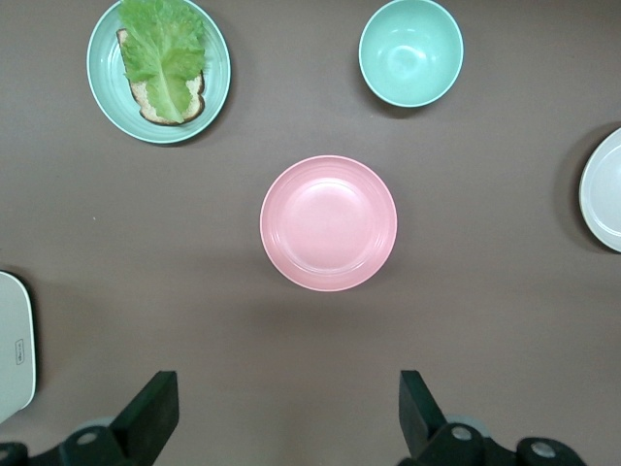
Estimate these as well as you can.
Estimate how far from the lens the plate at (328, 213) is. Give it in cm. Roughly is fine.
approximately 56 cm
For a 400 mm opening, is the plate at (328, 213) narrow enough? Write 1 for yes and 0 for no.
1
